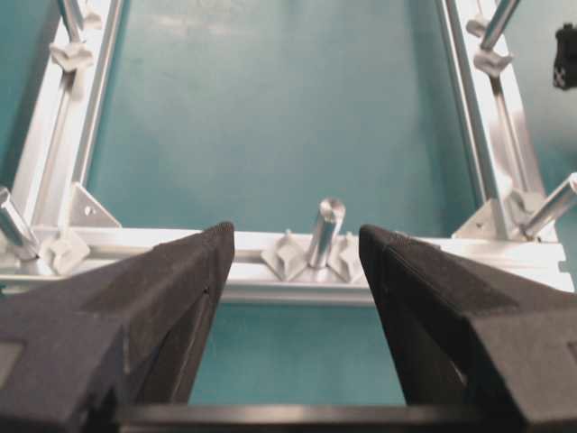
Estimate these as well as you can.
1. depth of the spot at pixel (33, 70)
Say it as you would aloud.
Three hundred eighty-seven millimetres.
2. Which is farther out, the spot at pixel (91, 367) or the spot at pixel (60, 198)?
The spot at pixel (60, 198).
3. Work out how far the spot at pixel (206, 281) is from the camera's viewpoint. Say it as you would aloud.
One hundred twenty-six millimetres.
